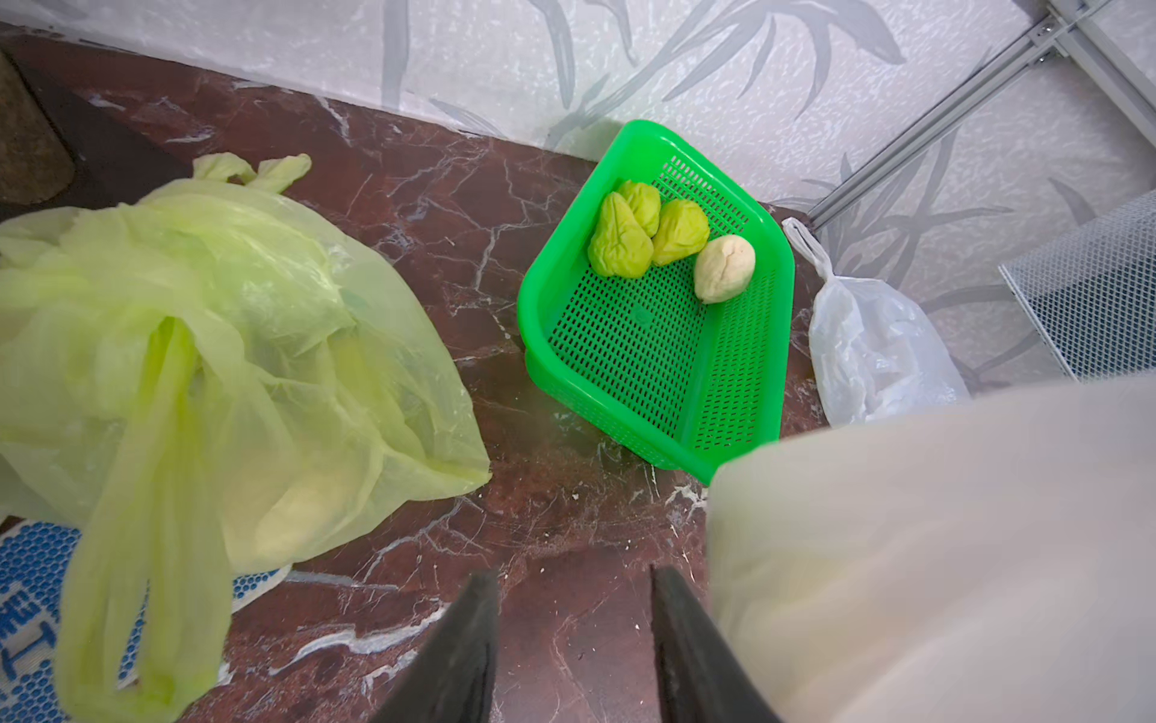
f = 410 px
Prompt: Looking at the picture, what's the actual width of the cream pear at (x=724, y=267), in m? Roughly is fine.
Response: About 0.07 m.

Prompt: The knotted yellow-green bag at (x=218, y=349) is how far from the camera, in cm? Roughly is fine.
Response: About 15 cm.

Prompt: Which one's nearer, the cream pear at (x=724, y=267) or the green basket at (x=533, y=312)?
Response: The green basket.

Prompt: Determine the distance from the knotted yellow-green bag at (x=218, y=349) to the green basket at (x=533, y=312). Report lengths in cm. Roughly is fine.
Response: About 20 cm.

